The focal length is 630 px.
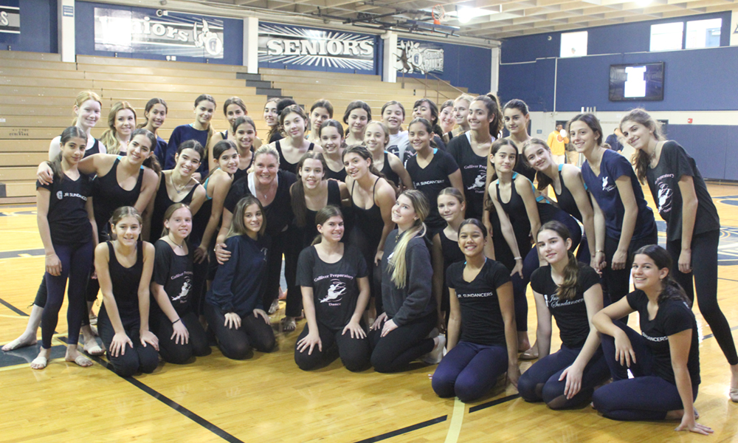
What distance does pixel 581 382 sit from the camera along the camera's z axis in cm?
314

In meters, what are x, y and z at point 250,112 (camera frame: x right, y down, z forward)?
(-2.76, -2.54, 14.62)

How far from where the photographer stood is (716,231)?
10.6 feet

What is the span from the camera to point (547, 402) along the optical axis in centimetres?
316

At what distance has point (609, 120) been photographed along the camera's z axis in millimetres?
19438

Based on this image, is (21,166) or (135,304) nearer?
(135,304)

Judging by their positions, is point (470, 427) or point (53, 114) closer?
point (470, 427)

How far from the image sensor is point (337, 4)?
16219mm

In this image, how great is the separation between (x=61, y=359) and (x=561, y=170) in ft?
10.4

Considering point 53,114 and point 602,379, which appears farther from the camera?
point 53,114

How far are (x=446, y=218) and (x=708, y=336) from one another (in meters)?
2.14

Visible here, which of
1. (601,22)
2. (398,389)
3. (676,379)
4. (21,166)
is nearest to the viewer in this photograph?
(676,379)

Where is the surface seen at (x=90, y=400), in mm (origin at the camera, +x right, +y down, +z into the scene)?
(-1404, 902, 3164)

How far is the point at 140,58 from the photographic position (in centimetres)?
1527

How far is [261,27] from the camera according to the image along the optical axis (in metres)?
17.2

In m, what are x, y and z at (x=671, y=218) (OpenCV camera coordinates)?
(1.59, -0.01, 3.31)

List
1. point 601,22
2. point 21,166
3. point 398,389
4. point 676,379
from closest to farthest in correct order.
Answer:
point 676,379 → point 398,389 → point 21,166 → point 601,22

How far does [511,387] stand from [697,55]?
17387 mm

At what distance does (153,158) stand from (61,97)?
32.8 feet

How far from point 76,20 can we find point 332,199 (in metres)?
12.8

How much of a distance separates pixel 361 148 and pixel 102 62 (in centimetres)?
1230

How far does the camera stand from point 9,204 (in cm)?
1076

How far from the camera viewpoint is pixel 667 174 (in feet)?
10.6
